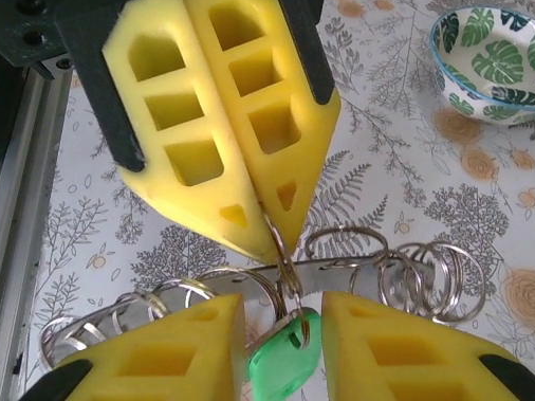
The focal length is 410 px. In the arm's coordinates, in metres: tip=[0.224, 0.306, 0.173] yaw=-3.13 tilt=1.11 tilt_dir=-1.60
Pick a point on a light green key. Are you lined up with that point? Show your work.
Light green key: at (281, 367)
Going straight down, the gripper lands at: (279, 330)
Gap right in the picture ~ 0.001 m
Gap up in the picture ~ -0.007 m
Picture right, in the arm's axes = (cos(yaw), sin(yaw)) = (cos(-3.13), sin(-3.13)) = (-1.000, -0.012)
Picture up, in the arm's axes = (-sin(yaw), cos(yaw)) = (0.012, -1.000)
Move = gap right * picture right + gap up * picture up = 0.001 * (-1.000, -0.012) + (-0.007) * (0.012, -1.000) = (-0.001, 0.007) m
Goal = tip + move = (0.224, 0.306) + (-0.001, 0.007) = (0.223, 0.313) m
Distance to move = sqrt((-0.001)**2 + 0.007**2) = 0.007 m
Lined up (within 0.02 m)? 0.007 < 0.02, so yes
